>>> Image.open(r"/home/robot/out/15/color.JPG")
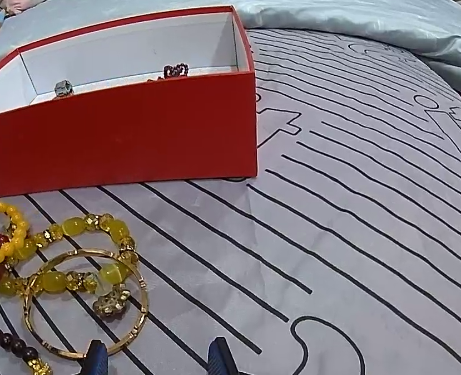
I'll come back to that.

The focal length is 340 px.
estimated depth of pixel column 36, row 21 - 569 millimetres.
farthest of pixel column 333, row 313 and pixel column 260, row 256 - Pixel column 260, row 256.
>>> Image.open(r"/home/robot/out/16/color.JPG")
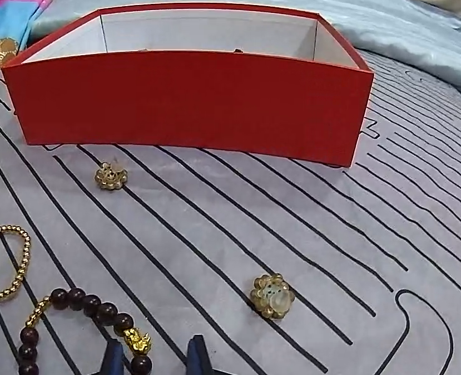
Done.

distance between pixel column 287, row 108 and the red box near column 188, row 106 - 57 millimetres.
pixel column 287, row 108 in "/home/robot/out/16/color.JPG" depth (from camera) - 195 millimetres.
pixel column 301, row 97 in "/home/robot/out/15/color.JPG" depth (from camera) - 284 millimetres.
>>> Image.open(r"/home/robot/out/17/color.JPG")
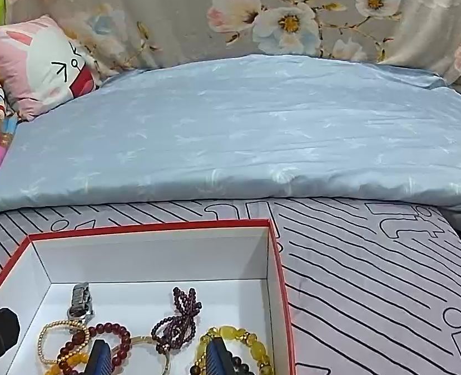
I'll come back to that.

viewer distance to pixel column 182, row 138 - 562 millimetres.
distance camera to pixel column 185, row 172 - 447 millimetres.
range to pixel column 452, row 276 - 304 millimetres.
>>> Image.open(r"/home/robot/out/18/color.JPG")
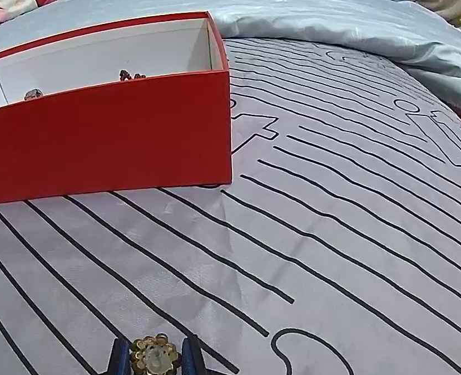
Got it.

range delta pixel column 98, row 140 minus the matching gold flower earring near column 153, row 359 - 57 millimetres.
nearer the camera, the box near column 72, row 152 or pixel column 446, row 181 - The box near column 72, row 152.
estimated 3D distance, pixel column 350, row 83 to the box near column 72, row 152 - 273 millimetres.
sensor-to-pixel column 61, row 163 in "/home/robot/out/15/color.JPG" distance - 191 millimetres.
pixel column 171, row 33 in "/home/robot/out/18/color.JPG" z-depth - 302 millimetres.
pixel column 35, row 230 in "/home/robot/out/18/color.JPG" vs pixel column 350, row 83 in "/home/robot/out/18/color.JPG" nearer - Pixel column 35, row 230 in "/home/robot/out/18/color.JPG".
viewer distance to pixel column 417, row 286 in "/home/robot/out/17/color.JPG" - 293 millimetres.
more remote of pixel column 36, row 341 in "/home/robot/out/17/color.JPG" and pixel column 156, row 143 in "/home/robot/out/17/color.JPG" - Pixel column 156, row 143 in "/home/robot/out/17/color.JPG".
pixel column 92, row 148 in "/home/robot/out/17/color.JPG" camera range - 558 millimetres.
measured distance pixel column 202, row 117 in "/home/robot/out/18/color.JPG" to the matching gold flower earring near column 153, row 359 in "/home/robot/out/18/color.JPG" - 111 millimetres.
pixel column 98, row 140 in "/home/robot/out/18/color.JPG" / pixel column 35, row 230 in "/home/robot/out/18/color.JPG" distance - 62 millimetres.
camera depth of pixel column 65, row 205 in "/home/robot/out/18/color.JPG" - 182 millimetres.
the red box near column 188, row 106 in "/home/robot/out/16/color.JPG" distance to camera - 200 millimetres.
